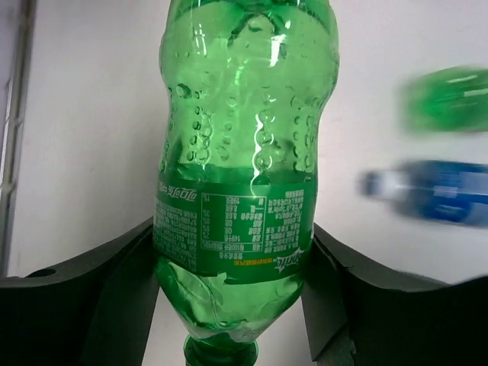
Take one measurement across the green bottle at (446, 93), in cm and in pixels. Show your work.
Physical size ≈ 6.1 cm
Edge pixels: (446, 69), (446, 130)
Size in the image = 130 − 69 = 61 px
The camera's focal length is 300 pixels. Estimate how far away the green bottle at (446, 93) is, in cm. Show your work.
Depth = focal length × physical size / size in the image = 300 × 6.1 / 61 = 30.0 cm
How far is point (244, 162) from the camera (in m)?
0.092
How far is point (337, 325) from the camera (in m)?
0.083
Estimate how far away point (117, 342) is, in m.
0.090
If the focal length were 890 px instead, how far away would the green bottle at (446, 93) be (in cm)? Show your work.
Depth = focal length × physical size / size in the image = 890 × 6.1 / 61 = 89.0 cm
